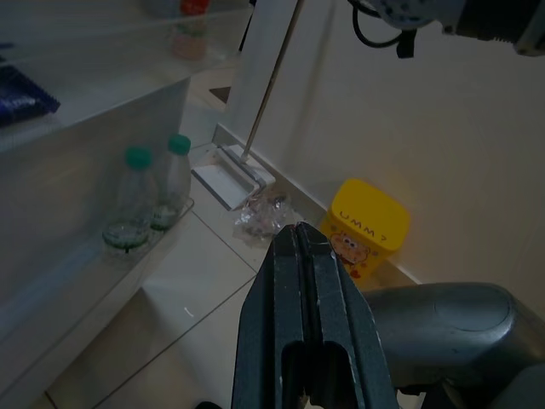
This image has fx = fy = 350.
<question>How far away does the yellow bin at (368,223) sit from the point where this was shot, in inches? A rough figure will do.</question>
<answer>35 inches or so.</answer>
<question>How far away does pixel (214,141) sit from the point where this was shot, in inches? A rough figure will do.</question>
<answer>45 inches or so.</answer>
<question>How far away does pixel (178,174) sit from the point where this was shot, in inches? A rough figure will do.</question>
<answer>17 inches or so.</answer>
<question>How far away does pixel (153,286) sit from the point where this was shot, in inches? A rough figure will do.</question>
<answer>33 inches or so.</answer>
